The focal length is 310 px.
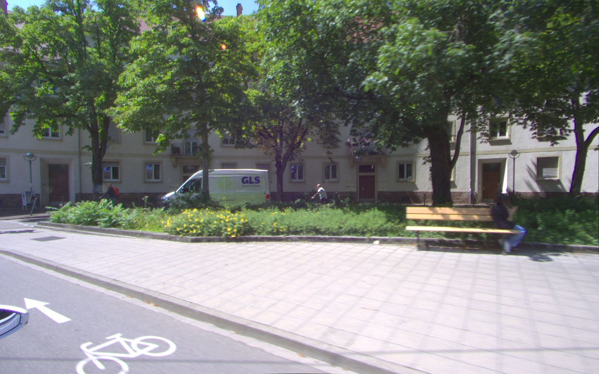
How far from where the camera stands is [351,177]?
26.9m

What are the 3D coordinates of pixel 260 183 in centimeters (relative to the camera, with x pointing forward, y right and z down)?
(1630, -212, -49)

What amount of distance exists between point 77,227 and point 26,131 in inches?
653

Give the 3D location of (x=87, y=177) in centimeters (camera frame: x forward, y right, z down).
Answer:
(2372, -1648, -111)

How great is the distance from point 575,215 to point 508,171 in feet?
61.2

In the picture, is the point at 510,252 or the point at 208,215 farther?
the point at 208,215

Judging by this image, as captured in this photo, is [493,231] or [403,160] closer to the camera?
[493,231]

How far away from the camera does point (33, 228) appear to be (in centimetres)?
1235

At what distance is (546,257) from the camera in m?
5.71

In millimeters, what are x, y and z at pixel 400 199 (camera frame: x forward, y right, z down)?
(21221, 6976, 444)

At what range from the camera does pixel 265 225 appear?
8.04 m

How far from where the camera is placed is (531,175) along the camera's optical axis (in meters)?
22.4

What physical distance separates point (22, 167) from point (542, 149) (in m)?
37.3

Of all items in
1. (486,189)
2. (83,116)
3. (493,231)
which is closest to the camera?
(493,231)

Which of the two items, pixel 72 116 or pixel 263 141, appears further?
pixel 263 141

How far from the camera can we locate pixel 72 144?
23.3 m

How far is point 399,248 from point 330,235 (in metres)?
1.68

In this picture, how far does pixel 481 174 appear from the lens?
24.2 metres

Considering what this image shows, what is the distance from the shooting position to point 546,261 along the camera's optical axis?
213 inches

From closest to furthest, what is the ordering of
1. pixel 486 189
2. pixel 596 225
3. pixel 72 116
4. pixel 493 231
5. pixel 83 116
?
1. pixel 493 231
2. pixel 596 225
3. pixel 83 116
4. pixel 72 116
5. pixel 486 189

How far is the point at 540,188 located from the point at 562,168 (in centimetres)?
179

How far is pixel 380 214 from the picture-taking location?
822 centimetres

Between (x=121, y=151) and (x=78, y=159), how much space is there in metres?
2.93
